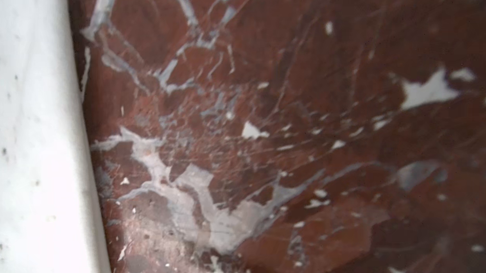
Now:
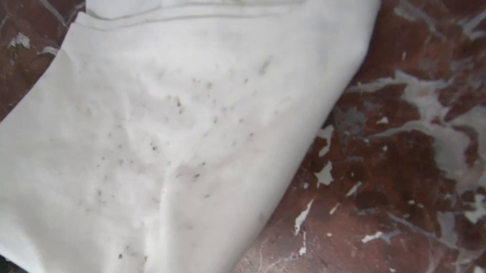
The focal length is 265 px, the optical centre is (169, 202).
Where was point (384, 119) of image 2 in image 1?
[126, 180]
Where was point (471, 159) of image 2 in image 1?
[199, 221]
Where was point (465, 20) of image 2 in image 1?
[159, 72]
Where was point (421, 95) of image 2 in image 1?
[147, 153]
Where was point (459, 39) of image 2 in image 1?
[160, 93]
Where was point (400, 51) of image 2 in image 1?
[118, 106]
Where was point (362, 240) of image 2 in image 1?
out of view
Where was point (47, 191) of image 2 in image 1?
out of view
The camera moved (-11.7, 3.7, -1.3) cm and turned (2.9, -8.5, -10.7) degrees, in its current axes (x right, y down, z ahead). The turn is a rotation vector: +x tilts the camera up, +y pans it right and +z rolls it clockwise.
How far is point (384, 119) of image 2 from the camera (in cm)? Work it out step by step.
In image 1: (126, 180)
Lens distortion: small
Without the rotation = (126, 180) rotated by (-2.9, 8.5, 10.7) degrees = (169, 190)
Shift in x = 169 - 384 = -215 px
Pixels from centre = 169 - 169 = 0 px
Depth = (focal length · move right - pixels from centre · move ahead) / shift = (265 · (-11.7) - 0 · (-1.3)) / (-215) = (-3100.5 - 0) / (-215) = -3100.5 / (-215) = 14.4 cm
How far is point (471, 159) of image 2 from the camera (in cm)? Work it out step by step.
In image 1: (199, 221)
Lens distortion: small
Without the rotation = (199, 221) rotated by (-2.9, 8.5, 10.7) degrees = (234, 244)
Shift in x = 234 - 471 = -237 px
Pixels from centre = 234 - 169 = 65 px
Depth = (focal length · move right - pixels from centre · move ahead) / shift = (265 · (-11.7) - 65 · (-1.3)) / (-237) = (-3100.5 - (-84.5)) / (-237) = -3016 / (-237) = 12.7 cm
